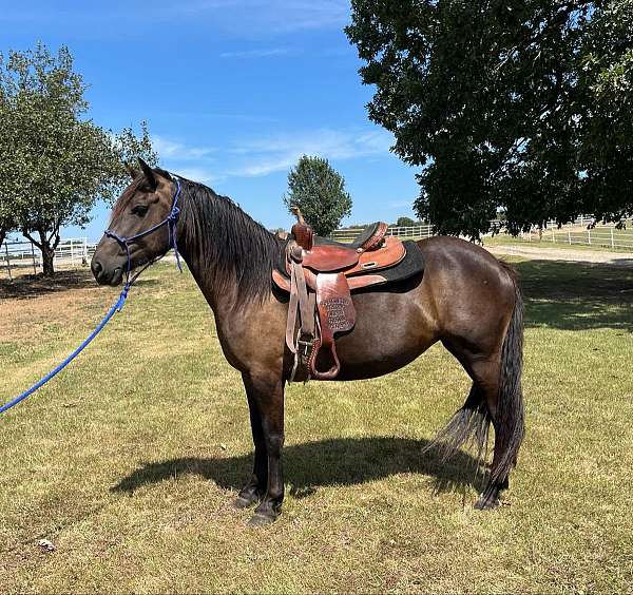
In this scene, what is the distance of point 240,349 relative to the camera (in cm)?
314

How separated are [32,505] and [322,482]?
2068 millimetres

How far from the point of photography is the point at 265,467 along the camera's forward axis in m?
3.55

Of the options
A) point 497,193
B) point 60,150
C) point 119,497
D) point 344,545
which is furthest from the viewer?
point 60,150

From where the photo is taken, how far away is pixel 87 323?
10953 mm

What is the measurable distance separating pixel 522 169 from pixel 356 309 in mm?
11469

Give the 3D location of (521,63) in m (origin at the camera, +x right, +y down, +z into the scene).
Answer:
(4.51, -5.13, 10.89)

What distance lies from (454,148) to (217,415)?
9.95 metres

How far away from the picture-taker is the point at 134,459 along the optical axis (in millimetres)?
4254

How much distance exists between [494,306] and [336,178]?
162ft

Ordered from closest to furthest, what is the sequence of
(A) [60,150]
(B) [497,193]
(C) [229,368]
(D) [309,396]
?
(D) [309,396], (C) [229,368], (B) [497,193], (A) [60,150]

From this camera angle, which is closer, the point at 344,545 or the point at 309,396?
the point at 344,545

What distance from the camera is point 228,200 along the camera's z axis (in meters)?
3.23

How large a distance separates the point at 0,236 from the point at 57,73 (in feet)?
25.7

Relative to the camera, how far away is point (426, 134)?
1280cm

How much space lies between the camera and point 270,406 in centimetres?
318

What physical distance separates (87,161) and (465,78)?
1297 cm

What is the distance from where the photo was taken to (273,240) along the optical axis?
11.0 ft

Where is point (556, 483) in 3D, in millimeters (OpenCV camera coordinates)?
(1718, 1333, 3551)

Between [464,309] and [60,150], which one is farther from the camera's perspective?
[60,150]

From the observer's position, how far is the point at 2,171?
44.5 feet

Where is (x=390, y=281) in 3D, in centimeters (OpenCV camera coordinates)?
(48, -11, 321)

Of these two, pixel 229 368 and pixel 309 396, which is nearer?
pixel 309 396
